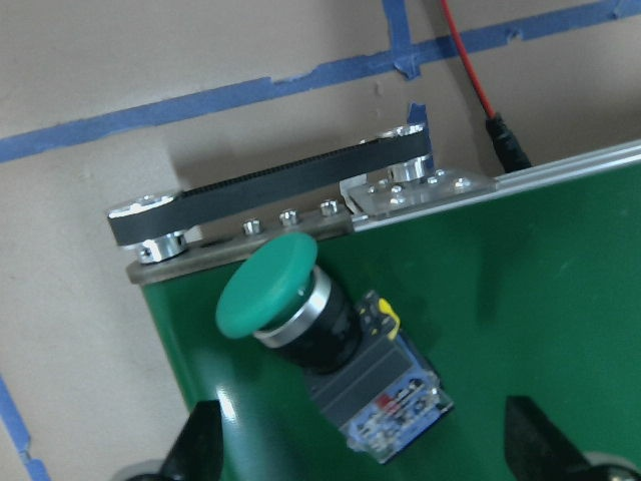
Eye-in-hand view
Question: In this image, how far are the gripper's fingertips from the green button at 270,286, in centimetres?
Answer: 5.7

